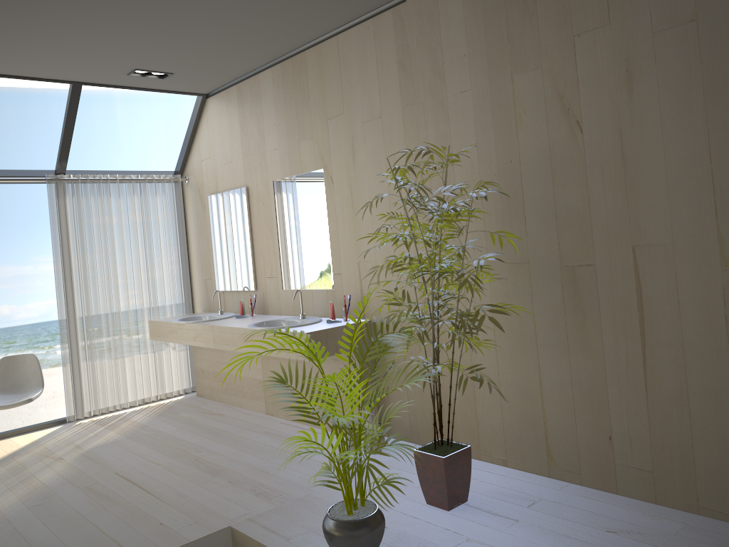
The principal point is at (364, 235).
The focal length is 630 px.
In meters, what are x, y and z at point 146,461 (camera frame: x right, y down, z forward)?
(-1.42, 1.47, 4.11)

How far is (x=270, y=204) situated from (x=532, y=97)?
248 cm

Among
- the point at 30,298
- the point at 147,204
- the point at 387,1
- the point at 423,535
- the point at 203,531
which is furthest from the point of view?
the point at 30,298

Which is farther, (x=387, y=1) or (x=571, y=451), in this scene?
(x=387, y=1)

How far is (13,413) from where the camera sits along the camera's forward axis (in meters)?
13.9

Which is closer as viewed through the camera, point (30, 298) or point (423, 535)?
point (423, 535)

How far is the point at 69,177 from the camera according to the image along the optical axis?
5.37m

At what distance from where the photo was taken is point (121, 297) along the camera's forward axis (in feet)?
18.5

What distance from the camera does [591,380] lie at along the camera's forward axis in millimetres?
3040

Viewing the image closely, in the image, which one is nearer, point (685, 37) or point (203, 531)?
point (685, 37)

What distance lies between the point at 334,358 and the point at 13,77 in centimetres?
314

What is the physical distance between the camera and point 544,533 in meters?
2.67

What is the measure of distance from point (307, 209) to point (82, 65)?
1927 mm

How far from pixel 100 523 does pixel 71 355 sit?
248 cm

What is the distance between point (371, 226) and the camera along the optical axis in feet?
13.6

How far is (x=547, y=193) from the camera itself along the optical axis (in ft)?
10.4

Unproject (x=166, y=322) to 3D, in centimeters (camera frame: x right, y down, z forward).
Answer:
(-168, 74, 537)

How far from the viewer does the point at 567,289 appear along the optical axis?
3.11m

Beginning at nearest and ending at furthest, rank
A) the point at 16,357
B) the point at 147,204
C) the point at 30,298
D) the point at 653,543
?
1. the point at 653,543
2. the point at 16,357
3. the point at 147,204
4. the point at 30,298

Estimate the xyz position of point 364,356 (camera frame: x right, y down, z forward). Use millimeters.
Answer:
(-2, 534, 2787)

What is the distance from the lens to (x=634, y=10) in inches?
109

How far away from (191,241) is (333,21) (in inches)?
112

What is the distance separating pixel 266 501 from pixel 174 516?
18.1 inches
